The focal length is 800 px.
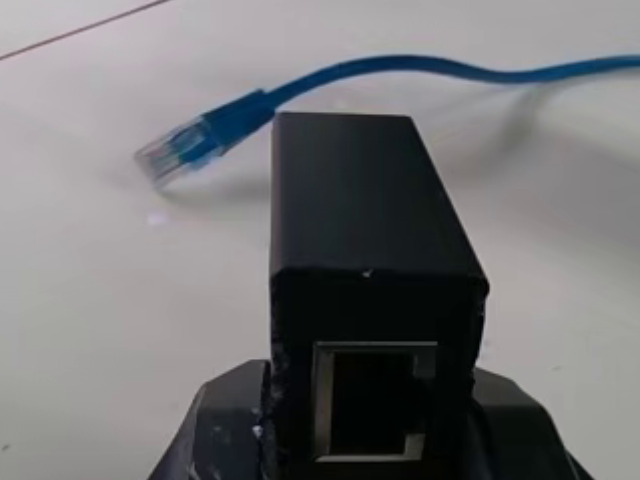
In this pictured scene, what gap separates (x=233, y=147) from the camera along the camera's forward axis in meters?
0.231

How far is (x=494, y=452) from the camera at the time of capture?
0.072m

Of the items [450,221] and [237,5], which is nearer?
[450,221]

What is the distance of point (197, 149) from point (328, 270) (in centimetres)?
15.6

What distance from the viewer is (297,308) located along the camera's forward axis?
0.074 meters

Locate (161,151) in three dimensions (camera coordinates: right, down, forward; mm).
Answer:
(-44, -24, 223)

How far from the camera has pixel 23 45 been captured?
27.4 cm

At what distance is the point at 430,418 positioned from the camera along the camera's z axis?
0.251 feet

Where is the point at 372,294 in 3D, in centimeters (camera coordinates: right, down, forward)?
(0.5, 0.5, 7.3)

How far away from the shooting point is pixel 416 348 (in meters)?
0.075

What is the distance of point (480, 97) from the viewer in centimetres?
28.1

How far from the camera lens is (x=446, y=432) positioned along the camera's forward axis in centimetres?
7.7

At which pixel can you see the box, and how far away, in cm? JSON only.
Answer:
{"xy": [364, 240], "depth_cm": 7.8}
